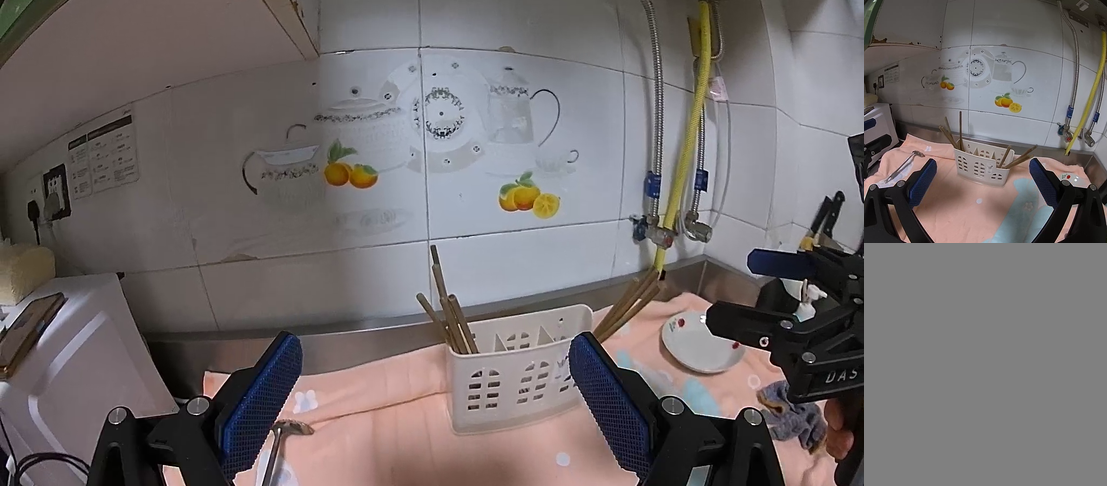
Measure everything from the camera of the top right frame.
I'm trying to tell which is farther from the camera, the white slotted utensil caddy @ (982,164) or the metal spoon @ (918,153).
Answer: The metal spoon.
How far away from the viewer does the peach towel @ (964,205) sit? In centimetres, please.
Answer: About 29 cm.
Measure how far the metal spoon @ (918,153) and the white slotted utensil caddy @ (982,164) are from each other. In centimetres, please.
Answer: About 32 cm.
